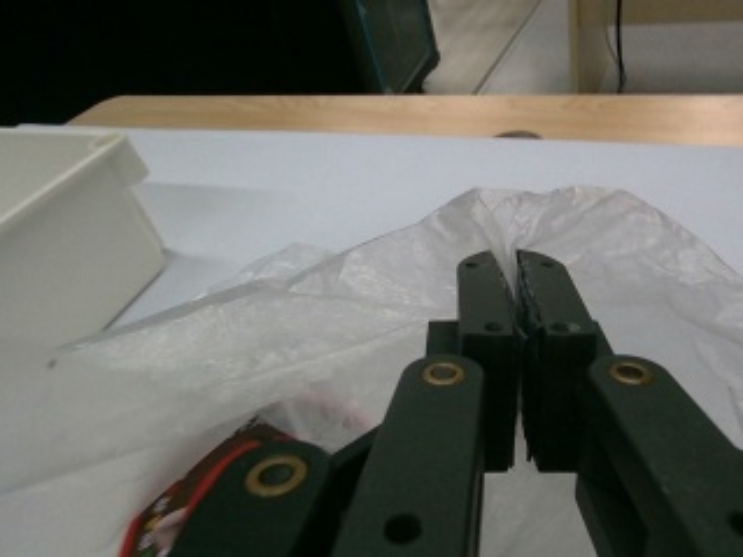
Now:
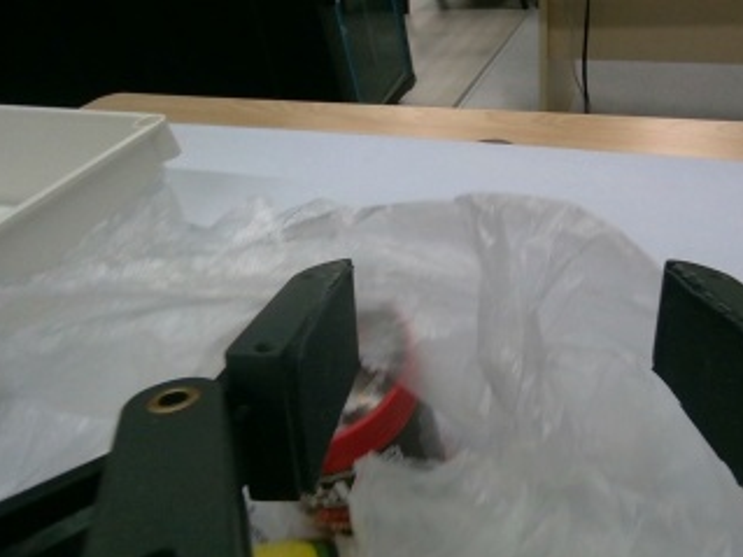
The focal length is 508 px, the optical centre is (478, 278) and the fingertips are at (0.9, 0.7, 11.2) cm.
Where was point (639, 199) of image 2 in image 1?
[697, 205]
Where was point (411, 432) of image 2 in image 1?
out of view
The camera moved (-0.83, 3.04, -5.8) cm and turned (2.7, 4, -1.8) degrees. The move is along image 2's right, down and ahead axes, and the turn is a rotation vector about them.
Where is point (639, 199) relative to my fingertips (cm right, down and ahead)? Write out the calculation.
Same point in image 1: (697, 205)
Lens distortion: small
Without the rotation = (697, 205) rotated by (-2.7, -4, 1.8) degrees = (657, 237)
Disparity in y = 237 − 199 = 38 px
Pixels from centre = 237 − 278 = -41 px
Depth = (focal length × move down − pixels from centre × move ahead) / disparity = (508 × 3.04 − (-41) × (-5.8)) / 38 = (1544.32 − 237.8) / 38 = 1306.52 / 38 = 34.4 cm
Right of the camera = (x − centre x) × depth / focal length = (639 − 478) × 34.4 / 508 = 10.9 cm
Down from the camera = (y − centre y) × depth / focal length = (199 − 278) × 34.4 / 508 = -5.3 cm
Offset = (right, down, depth) − fingertips = (10.9, -5.3, 34.4) − (0.9, 0.7, 11.2) = (10.0, -6.0, 23.2) cm
Between the fingers? no
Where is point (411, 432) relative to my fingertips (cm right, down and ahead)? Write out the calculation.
Same point in image 1: out of view, so can't triangulate
Estimated depth ≈ 16.1 cm
Right of the camera = (x − centre x) × depth / focal length = (411 − 478) × 16.1 / 508 = -2.1 cm
Down from the camera = (y − centre y) × depth / focal length = (432 − 278) × 16.1 / 508 = 4.9 cm
Offset = (right, down, depth) − fingertips = (-2.1, 4.9, 16.1) − (0.9, 0.7, 11.2) = (-3.0, 4.2, 4.9) cm
Between the fingers? no
